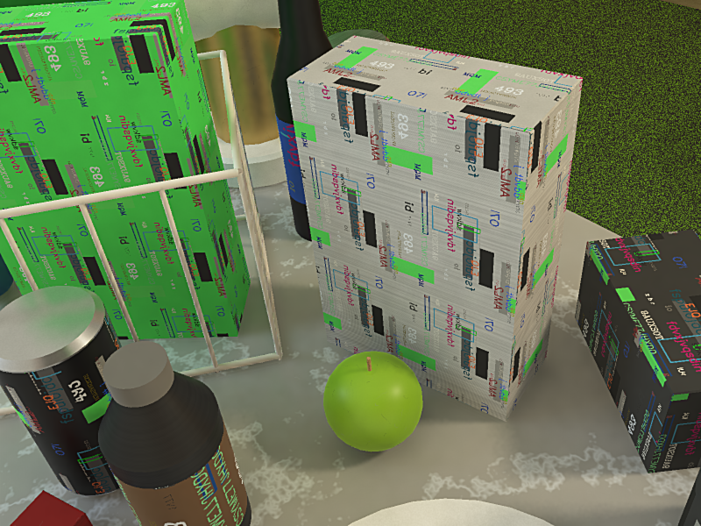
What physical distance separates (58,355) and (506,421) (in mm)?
271

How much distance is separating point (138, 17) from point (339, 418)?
0.861ft

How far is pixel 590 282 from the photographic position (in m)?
0.474

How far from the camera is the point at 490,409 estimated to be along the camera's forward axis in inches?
17.80

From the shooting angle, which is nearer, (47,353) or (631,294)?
(47,353)

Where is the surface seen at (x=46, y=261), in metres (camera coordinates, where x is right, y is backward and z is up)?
(-0.214, -0.493, 0.001)

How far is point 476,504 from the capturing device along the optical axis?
1.288 feet

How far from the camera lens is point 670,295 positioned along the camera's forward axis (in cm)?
42.3

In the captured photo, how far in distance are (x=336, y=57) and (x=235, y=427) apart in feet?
0.808

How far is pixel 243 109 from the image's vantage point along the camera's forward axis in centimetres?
66.4

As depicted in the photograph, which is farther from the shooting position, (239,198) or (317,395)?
(239,198)

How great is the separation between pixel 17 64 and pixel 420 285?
26.5 cm

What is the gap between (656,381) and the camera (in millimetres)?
385

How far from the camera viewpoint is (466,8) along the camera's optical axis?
3065 mm

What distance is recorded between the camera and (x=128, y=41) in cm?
38.6

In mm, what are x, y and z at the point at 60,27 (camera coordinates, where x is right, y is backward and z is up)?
(-168, -404, 136)

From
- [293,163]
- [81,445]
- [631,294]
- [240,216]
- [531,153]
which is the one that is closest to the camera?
[531,153]
